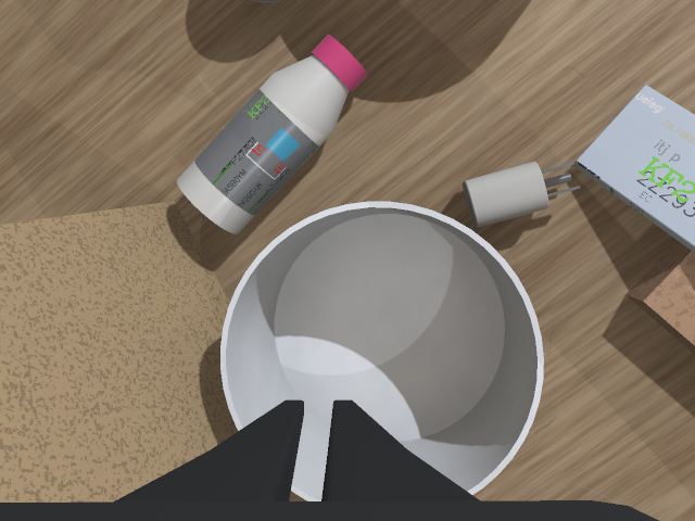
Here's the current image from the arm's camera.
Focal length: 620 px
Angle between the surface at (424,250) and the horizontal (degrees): 0
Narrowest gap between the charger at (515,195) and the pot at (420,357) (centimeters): 0.7
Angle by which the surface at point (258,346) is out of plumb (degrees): 2
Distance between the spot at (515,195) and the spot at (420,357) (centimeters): 10.6
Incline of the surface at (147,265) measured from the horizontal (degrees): 78
